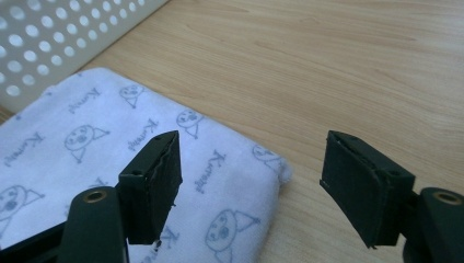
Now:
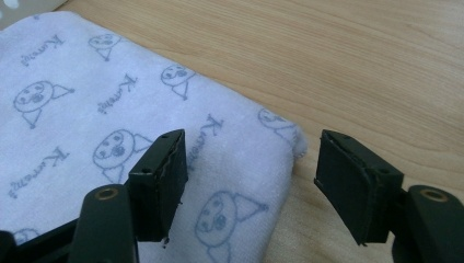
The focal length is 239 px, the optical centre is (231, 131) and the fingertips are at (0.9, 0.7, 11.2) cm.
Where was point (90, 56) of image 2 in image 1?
[121, 104]
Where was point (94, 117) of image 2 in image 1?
[126, 154]
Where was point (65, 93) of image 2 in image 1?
[102, 135]
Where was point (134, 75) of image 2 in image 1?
[155, 119]
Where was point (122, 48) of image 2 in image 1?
[145, 98]
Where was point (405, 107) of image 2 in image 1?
[373, 139]
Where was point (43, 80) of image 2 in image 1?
[85, 124]
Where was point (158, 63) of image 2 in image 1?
[174, 108]
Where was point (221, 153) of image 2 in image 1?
[224, 180]
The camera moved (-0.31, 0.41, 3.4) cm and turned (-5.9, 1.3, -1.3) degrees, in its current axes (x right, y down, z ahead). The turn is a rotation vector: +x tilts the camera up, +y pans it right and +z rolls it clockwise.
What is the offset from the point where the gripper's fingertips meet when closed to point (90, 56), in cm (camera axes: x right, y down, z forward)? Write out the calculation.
In image 1: (121, 104)
Lens distortion: small
Without the rotation = (121, 104) rotated by (5.9, -1.3, 1.3) degrees = (113, 76)
Shift in x = 113 - 90 = 23 px
Pixels from centre = 113 - 231 = -118 px
Depth = (focal length * move right - pixels from centre * move ahead) / shift = (239 * (-0.31) - (-118) * 3.4) / 23 = (-74.09 - (-401.2)) / 23 = 327.11 / 23 = 14.2 cm
Right of the camera = (x - centre x) * depth / focal length = (90 - 231) * 14.2 / 239 = -8.4 cm
Down from the camera = (y - centre y) * depth / focal length = (56 - 131) * 14.2 / 239 = -4.5 cm
Offset = (right, down, depth) - fingertips = (-8.4, -4.5, 14.2) - (0.9, 0.7, 11.2) = (-9.3, -5.2, 3.0) cm
Between the fingers? no
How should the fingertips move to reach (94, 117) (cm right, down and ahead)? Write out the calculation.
In image 1: (126, 154)
Lens distortion: small
Without the rotation = (126, 154) rotated by (5.9, -1.3, 1.3) degrees = (120, 127)
Shift in x = 120 - 94 = 26 px
Pixels from centre = 120 - 231 = -111 px
Depth = (focal length * move right - pixels from centre * move ahead) / shift = (239 * (-0.31) - (-111) * 3.4) / 26 = (-74.09 - (-377.4)) / 26 = 303.31 / 26 = 11.7 cm
Right of the camera = (x - centre x) * depth / focal length = (94 - 231) * 11.7 / 239 = -6.7 cm
Down from the camera = (y - centre y) * depth / focal length = (117 - 131) * 11.7 / 239 = -0.7 cm
Offset = (right, down, depth) - fingertips = (-6.7, -0.7, 11.7) - (0.9, 0.7, 11.2) = (-7.6, -1.4, 0.5) cm
Between the fingers? no
